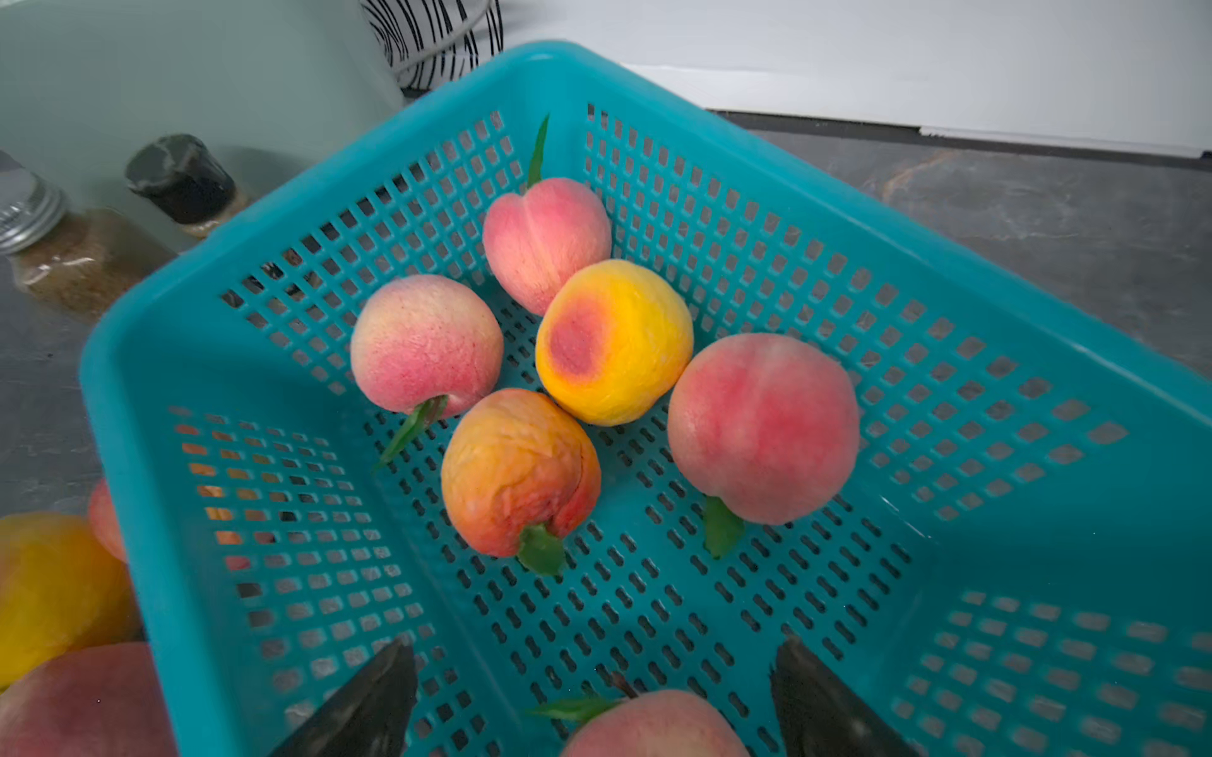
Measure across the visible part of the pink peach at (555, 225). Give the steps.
Actual size ~ 6.8 cm
Edges: (496, 277), (593, 193)
Apparent size = sqrt((593 - 496)**2 + (277 - 193)**2) = 128 px
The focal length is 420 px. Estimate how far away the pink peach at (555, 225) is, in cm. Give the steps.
Distance = focal length * actual size / apparent size = 420 * 6.8 / 128 = 22.3 cm
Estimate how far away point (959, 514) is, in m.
0.18
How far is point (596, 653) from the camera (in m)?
0.20
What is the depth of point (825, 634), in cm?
18.9
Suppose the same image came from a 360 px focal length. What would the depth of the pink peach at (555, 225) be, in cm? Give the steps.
Distance = focal length * actual size / apparent size = 360 * 6.8 / 128 = 19.1 cm
